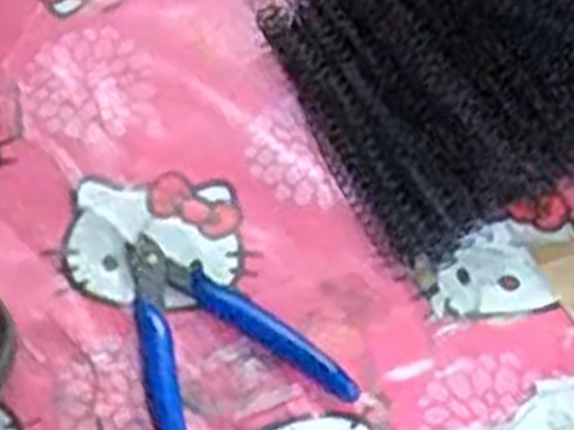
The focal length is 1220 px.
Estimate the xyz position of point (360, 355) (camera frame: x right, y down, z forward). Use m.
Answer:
(0.032, 0.061, 0.529)

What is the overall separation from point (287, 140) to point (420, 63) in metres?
0.072

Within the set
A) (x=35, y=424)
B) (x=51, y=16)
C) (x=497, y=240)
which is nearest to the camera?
(x=35, y=424)

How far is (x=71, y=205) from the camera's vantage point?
558mm

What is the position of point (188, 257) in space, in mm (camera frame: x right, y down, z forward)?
(-45, 19, 550)

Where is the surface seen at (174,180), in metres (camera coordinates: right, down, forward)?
(-0.053, -0.016, 0.569)

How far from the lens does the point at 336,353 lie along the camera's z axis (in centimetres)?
53.1

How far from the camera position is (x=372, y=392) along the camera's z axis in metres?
0.511

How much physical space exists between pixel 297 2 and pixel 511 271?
6.73 inches

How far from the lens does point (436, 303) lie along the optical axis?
53.8cm

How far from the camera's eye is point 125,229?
1.818ft

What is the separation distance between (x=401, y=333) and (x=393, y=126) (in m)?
0.103

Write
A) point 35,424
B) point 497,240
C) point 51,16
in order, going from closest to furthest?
point 35,424 → point 497,240 → point 51,16

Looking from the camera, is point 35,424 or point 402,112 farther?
point 402,112

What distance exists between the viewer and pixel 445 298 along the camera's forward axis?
539 millimetres

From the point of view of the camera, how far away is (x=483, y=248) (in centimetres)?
55.1

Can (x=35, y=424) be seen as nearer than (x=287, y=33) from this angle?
Yes

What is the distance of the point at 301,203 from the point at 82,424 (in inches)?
5.79

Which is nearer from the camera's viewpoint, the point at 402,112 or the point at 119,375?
the point at 119,375

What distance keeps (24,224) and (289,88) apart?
0.144 m

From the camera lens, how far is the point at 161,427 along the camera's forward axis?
500mm

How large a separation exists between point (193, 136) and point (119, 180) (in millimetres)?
42

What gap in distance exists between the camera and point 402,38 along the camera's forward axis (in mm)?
589
